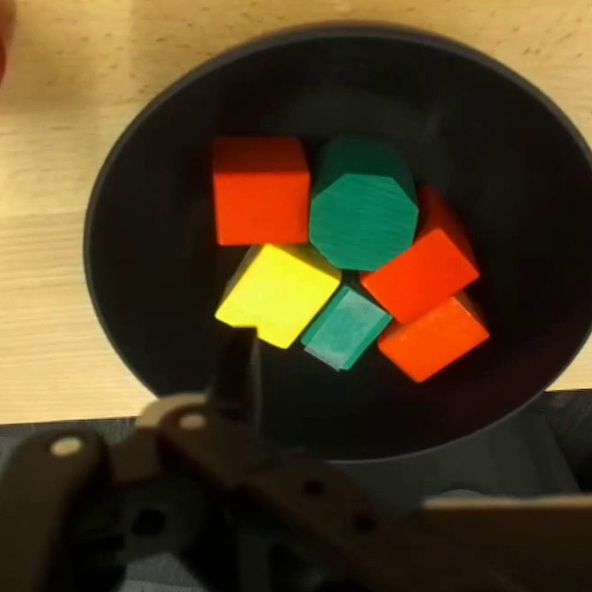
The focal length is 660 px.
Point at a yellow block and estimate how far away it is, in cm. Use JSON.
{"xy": [279, 291], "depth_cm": 24.7}
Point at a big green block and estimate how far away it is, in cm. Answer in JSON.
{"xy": [364, 221], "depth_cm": 22.4}
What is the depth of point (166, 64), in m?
0.233
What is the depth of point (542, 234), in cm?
23.6
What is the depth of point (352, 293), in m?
0.251
